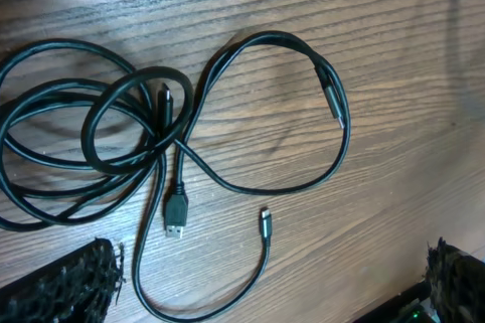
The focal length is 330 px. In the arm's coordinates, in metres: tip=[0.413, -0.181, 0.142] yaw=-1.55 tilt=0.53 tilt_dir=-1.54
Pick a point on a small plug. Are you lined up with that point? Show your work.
Small plug: pixel (177, 202)
Where the gripper would land: (162, 109)
Offset right in the picture: about 0.000 m
Offset up in the picture: about -0.074 m
Picture right, in the arm's axes = (cos(yaw), sin(yaw)) = (cos(-1.55), sin(-1.55)) = (0.021, -1.000)
Picture up, in the arm's axes = (-sin(yaw), cos(yaw)) = (1.000, 0.021)
Move = offset right * picture right + offset up * picture up = 0.000 * (0.021, -1.000) + (-0.074) * (1.000, 0.021) = (-0.074, -0.002) m
New position = tip + move = (0.413, -0.181) + (-0.074, -0.002) = (0.339, -0.183) m
Length of the move = sqrt((-0.074)^2 + (-0.002)^2) = 0.074 m
Lined up (within 0.02 m)? 0.074 >= 0.02, so no
